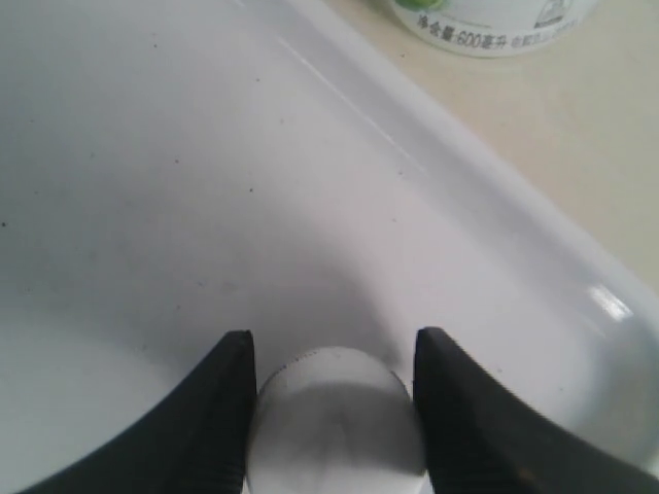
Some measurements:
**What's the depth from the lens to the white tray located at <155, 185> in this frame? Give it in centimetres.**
14.4 cm.

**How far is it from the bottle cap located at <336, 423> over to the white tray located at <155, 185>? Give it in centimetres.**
8.7 cm.

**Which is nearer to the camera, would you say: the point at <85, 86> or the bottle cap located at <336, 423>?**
The bottle cap located at <336, 423>.

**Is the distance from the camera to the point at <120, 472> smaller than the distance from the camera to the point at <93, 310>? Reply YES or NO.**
YES.

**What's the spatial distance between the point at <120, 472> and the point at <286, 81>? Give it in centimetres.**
11.3 cm.

